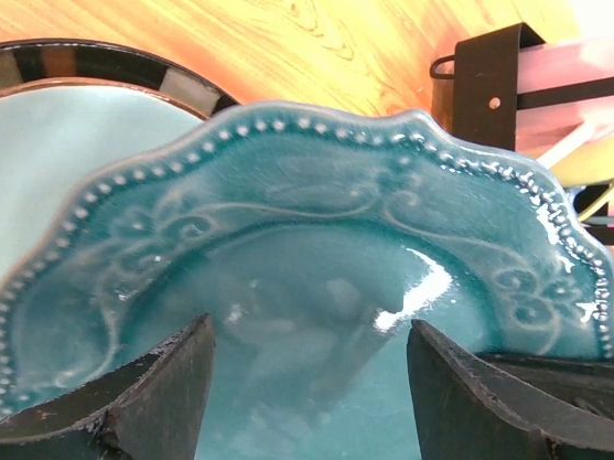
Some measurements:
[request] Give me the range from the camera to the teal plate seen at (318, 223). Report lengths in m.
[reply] About 0.132 metres.
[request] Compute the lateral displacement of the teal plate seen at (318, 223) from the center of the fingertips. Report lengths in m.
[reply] Around 0.002 metres right.
